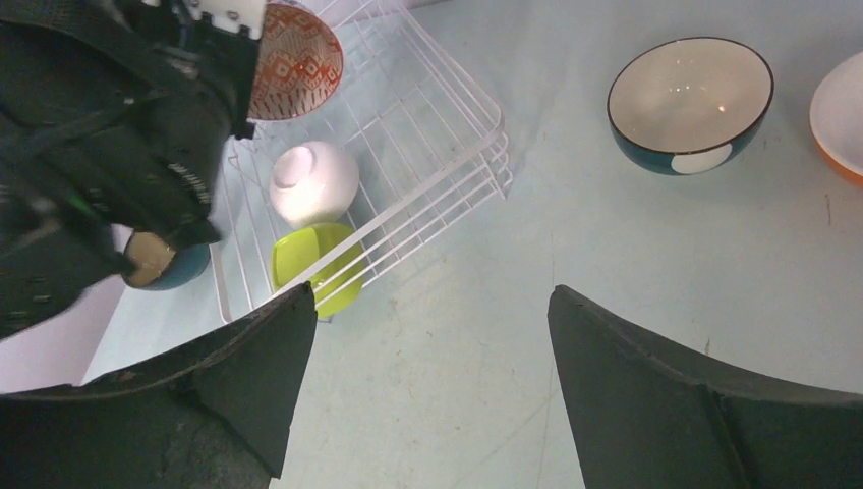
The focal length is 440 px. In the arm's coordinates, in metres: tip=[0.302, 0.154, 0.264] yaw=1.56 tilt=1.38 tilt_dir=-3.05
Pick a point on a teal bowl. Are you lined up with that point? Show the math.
Teal bowl: pixel (690, 94)
Going straight down, the gripper lands at: (571, 390)
Error right in the picture ≈ 0.139 m
Error up in the picture ≈ 0.235 m
Picture right, in the arm's axes = (cos(yaw), sin(yaw)) = (cos(1.56), sin(1.56)) = (0.011, 1.000)
Picture up, in the arm's axes = (-sin(yaw), cos(yaw)) = (-1.000, 0.011)
Move = error right × picture right + error up × picture up = 0.139 × (0.011, 1.000) + 0.235 × (-1.000, 0.011) = (-0.233, 0.142) m
Target = tip + move = (0.302, 0.154) + (-0.233, 0.142) = (0.069, 0.296) m
Length of the move = √((-0.233)² + 0.142²) = 0.273 m
Lined up (within 0.02 m)? 0.273 ≥ 0.02, so no
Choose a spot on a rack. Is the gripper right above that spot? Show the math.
Rack: pixel (408, 114)
Going straight down, the gripper lands at: (571, 390)
Error right in the picture ≈ -0.154 m
Error up in the picture ≈ 0.343 m
Picture right, in the arm's axes = (cos(yaw), sin(yaw)) = (cos(1.56), sin(1.56)) = (0.011, 1.000)
Picture up, in the arm's axes = (-sin(yaw), cos(yaw)) = (-1.000, 0.011)
Move = error right × picture right + error up × picture up = -0.154 × (0.011, 1.000) + 0.343 × (-1.000, 0.011) = (-0.345, -0.150) m
Target = tip + move = (0.302, 0.154) + (-0.345, -0.150) = (-0.043, 0.004) m
Length of the move = √((-0.345)² + (-0.150)²) = 0.376 m
Lined up (within 0.02 m)? 0.376 ≥ 0.02, so no
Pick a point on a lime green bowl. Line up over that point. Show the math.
Lime green bowl: pixel (300, 249)
Going straight down, the gripper lands at: (571, 390)
Error right in the picture ≈ -0.234 m
Error up in the picture ≈ 0.141 m
Picture right, in the arm's axes = (cos(yaw), sin(yaw)) = (cos(1.56), sin(1.56)) = (0.011, 1.000)
Picture up, in the arm's axes = (-sin(yaw), cos(yaw)) = (-1.000, 0.011)
Move = error right × picture right + error up × picture up = -0.234 × (0.011, 1.000) + 0.141 × (-1.000, 0.011) = (-0.144, -0.232) m
Target = tip + move = (0.302, 0.154) + (-0.144, -0.232) = (0.158, -0.078) m
Length of the move = √((-0.144)² + (-0.232)²) = 0.273 m
Lined up before the move (within 0.02 m)? 0.273 ≥ 0.02, so no
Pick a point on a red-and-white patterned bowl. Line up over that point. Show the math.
Red-and-white patterned bowl: pixel (300, 58)
Going straight down, the gripper lands at: (571, 390)
Error right in the picture ≈ -0.171 m
Error up in the picture ≈ 0.279 m
Picture right, in the arm's axes = (cos(yaw), sin(yaw)) = (cos(1.56), sin(1.56)) = (0.011, 1.000)
Picture up, in the arm's axes = (-sin(yaw), cos(yaw)) = (-1.000, 0.011)
Move = error right × picture right + error up × picture up = -0.171 × (0.011, 1.000) + 0.279 × (-1.000, 0.011) = (-0.281, -0.168) m
Target = tip + move = (0.302, 0.154) + (-0.281, -0.168) = (0.021, -0.014) m
Length of the move = √((-0.281)² + (-0.168)²) = 0.327 m
Lined up before the move (within 0.02 m)? 0.327 ≥ 0.02, so no
